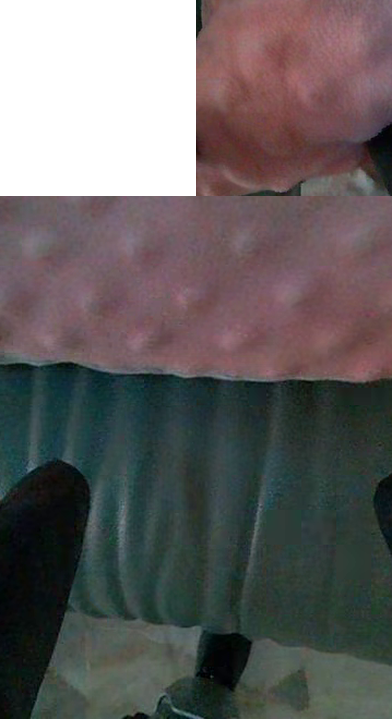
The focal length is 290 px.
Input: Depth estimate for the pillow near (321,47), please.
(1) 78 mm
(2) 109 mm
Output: 1
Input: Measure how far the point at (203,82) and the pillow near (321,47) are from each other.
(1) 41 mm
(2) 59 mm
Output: 1
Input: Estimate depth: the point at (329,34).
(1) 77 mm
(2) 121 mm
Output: 1
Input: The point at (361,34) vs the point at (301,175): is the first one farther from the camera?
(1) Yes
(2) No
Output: 2
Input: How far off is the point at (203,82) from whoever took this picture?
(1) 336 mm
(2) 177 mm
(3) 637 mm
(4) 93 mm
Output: 4
